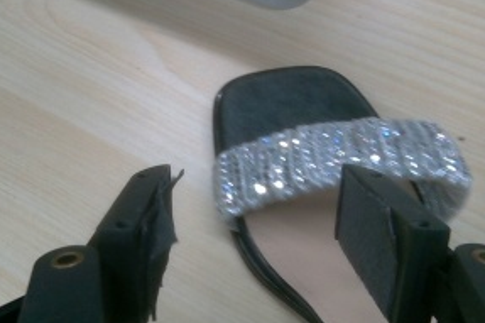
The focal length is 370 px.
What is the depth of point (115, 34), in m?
0.216
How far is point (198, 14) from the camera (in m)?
0.215
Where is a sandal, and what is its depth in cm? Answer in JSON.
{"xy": [321, 134], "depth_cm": 14.3}
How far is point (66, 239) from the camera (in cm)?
18.3
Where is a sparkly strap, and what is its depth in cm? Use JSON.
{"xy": [286, 164], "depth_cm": 14.1}
